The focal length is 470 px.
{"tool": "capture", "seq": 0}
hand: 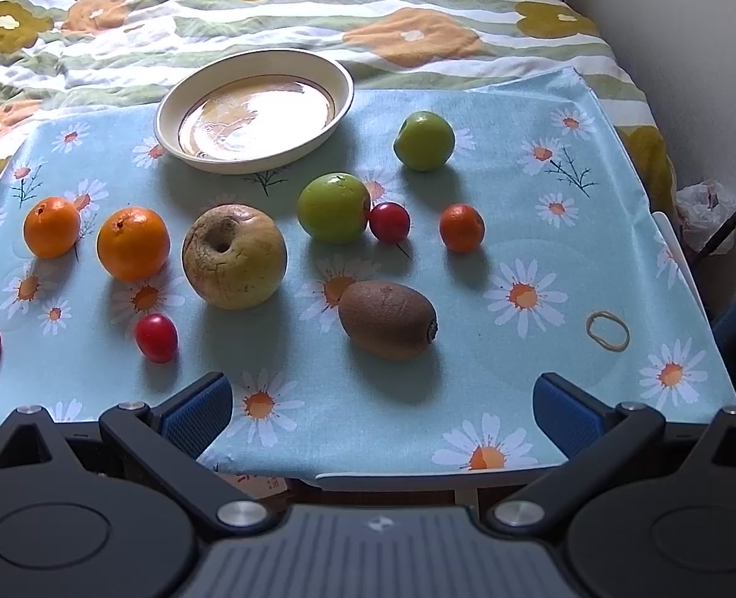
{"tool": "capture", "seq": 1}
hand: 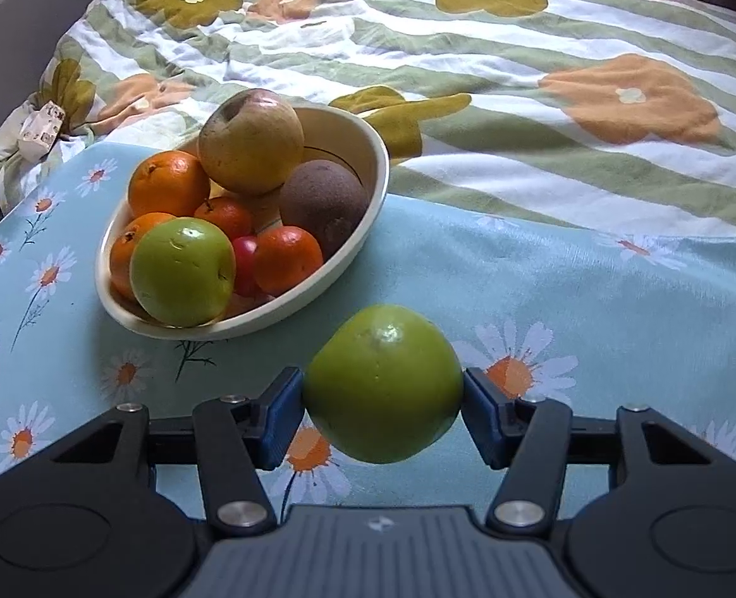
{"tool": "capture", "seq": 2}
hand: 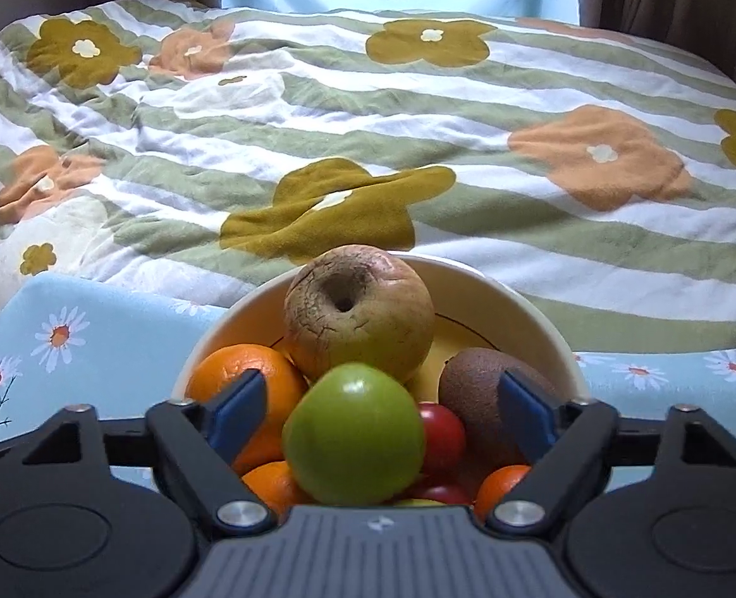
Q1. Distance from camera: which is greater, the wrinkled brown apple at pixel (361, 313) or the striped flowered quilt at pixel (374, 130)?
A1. That would be the striped flowered quilt.

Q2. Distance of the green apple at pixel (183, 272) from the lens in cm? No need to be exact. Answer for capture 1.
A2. Looks like 20 cm.

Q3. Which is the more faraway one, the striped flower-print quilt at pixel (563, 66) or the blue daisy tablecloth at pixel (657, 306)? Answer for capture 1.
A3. The striped flower-print quilt is the farther one.

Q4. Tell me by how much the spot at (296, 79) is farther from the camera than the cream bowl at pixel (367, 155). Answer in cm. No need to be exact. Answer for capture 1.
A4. The spot at (296, 79) sits 53 cm further back.

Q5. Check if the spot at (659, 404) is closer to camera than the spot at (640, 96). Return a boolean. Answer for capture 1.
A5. True

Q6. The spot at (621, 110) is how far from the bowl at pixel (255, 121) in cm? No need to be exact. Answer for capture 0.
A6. approx 63 cm

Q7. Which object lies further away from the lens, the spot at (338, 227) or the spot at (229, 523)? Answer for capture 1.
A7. The spot at (338, 227) is deeper.

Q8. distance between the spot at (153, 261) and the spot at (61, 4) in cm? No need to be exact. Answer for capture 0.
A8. Just about 141 cm.

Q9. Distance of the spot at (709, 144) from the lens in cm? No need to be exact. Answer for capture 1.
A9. About 48 cm from the camera.

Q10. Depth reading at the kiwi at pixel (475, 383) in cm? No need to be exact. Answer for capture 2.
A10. Roughly 20 cm from the viewpoint.

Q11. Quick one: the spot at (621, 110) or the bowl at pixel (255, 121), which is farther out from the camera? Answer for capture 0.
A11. Looks like the spot at (621, 110).

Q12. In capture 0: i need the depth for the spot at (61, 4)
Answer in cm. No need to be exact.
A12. About 104 cm from the camera.

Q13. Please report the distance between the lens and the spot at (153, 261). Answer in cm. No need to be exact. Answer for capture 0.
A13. That's 33 cm.

